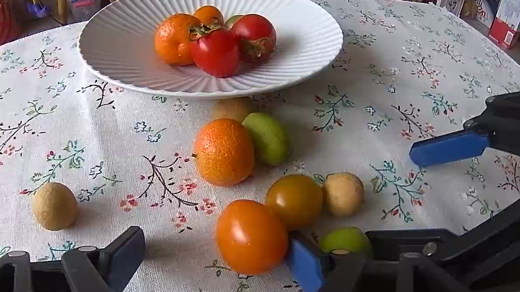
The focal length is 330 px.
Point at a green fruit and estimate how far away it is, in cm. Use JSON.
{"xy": [270, 140], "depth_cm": 17.8}
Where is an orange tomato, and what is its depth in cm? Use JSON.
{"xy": [251, 236], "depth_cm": 13.5}
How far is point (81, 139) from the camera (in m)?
0.210
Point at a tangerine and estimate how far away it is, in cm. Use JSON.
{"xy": [224, 151], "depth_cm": 16.4}
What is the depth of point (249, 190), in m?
0.182
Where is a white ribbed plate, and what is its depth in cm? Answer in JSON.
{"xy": [115, 42], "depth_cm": 24.1}
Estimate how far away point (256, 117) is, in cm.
18.6
